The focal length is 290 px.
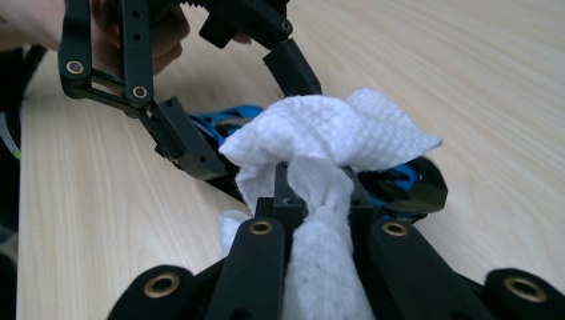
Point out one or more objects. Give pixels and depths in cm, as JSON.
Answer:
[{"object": "white wipe", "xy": [327, 140], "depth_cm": 9.3}]

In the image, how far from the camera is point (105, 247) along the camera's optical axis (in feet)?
0.55

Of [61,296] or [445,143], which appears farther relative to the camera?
[445,143]

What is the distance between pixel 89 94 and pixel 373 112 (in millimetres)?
111

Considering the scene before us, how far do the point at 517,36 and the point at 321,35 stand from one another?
0.539 feet

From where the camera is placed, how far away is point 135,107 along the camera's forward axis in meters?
0.12

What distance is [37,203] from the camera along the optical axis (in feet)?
0.64

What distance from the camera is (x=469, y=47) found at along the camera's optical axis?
0.24 m

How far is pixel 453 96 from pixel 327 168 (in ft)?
0.56

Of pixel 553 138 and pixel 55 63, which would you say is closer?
pixel 553 138

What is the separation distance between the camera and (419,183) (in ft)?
0.32

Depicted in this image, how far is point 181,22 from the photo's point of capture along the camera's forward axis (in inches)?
6.72

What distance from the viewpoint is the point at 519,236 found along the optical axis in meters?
0.14

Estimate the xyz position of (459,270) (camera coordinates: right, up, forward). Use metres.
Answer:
(0.086, -0.053, 0.139)

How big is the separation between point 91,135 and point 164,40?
0.12 metres

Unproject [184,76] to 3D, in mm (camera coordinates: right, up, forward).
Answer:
(-89, 76, 264)

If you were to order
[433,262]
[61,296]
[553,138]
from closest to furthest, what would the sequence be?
[433,262]
[61,296]
[553,138]

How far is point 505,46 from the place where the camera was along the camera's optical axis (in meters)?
0.24
